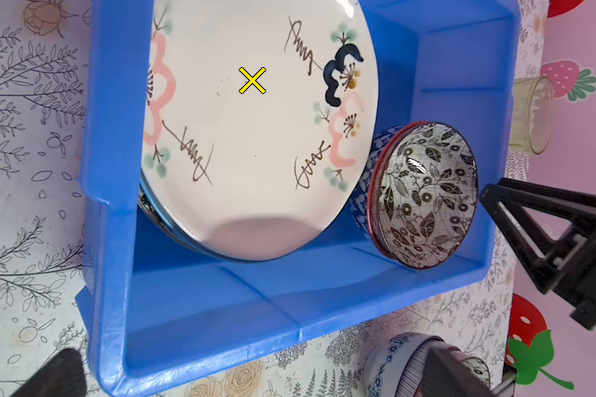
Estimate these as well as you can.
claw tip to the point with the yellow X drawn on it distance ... 19 cm
